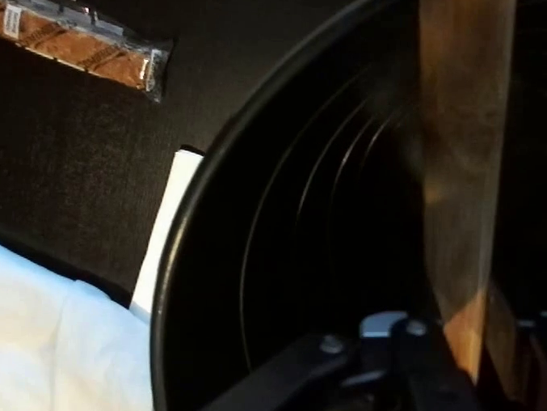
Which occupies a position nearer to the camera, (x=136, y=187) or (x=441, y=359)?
(x=441, y=359)

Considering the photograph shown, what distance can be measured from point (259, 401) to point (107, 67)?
0.378 metres

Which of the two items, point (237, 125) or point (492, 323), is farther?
point (237, 125)

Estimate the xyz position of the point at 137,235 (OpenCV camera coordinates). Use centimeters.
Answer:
(-10.7, 2.5, 49.5)

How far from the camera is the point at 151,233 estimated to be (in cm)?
49.1

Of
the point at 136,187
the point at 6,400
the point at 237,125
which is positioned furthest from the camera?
the point at 6,400

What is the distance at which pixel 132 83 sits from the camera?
1.446 feet

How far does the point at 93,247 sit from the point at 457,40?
1.407ft

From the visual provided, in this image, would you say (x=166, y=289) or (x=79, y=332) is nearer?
(x=166, y=289)

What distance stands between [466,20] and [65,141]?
16.16 inches

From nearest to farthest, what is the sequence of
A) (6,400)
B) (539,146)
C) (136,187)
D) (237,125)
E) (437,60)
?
(437,60)
(237,125)
(539,146)
(136,187)
(6,400)

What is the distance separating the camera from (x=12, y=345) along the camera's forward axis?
528 millimetres

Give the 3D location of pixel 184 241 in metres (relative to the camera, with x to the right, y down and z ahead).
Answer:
(-0.026, 0.011, 0.183)

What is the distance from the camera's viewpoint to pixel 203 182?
176 millimetres

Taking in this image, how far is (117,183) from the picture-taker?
19.07 inches

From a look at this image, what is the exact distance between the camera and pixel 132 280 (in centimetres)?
50.8

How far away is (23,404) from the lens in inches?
21.07

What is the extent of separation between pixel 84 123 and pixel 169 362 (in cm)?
31.9

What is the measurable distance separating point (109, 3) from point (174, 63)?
0.058 m

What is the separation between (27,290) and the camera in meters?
0.501

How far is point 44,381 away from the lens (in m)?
0.521

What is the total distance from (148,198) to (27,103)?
11.1 centimetres

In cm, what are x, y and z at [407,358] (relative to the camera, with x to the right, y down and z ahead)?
(2.6, 3.0, 11.2)
